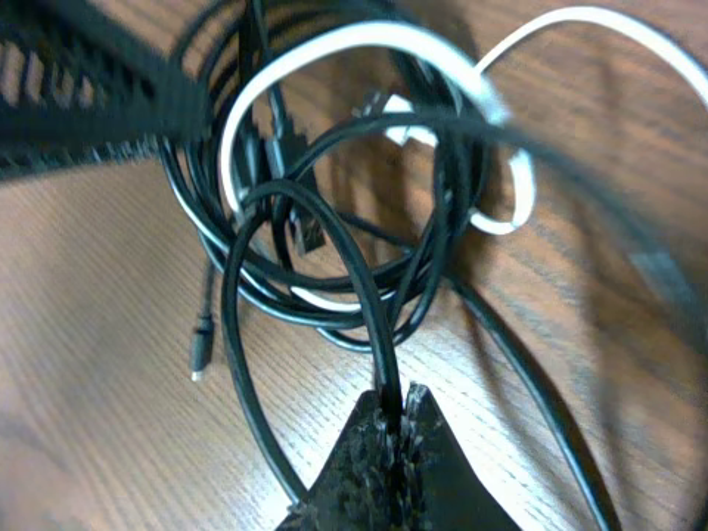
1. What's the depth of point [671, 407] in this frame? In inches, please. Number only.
5
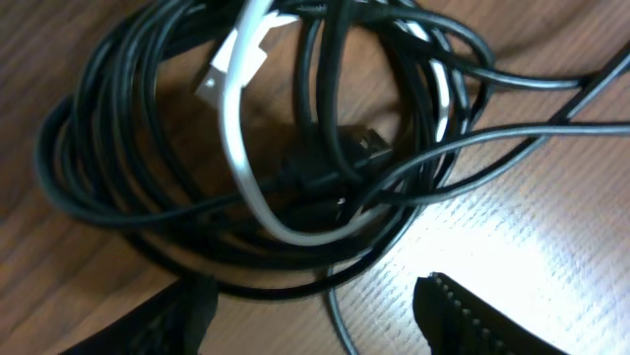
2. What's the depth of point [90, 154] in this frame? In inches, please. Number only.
4
